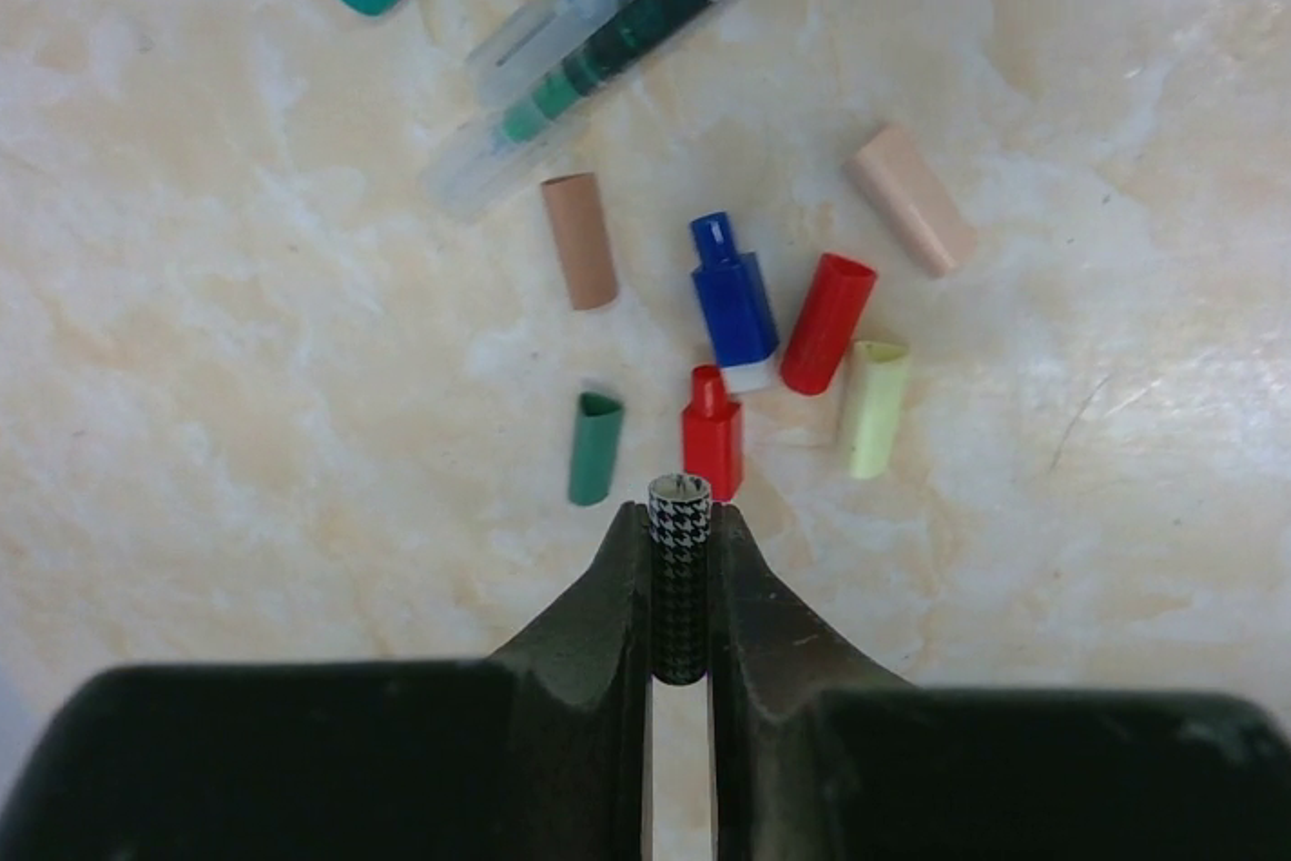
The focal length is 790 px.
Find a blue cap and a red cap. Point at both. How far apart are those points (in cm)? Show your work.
Blue cap: pixel (728, 276), depth ≈ 17.0 cm
Red cap: pixel (845, 280), depth ≈ 16.4 cm
Offset in the image plane ≈ 2.4 cm
Depth offset = 17.0 - 16.4 = 0.6 cm
Straight-line distance = √(offset in the image plane² + depth offset²) = √(2.4² + 0.6²) = 2.5 cm
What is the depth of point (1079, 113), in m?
0.14
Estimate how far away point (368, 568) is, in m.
0.28
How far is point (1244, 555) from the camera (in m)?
0.17
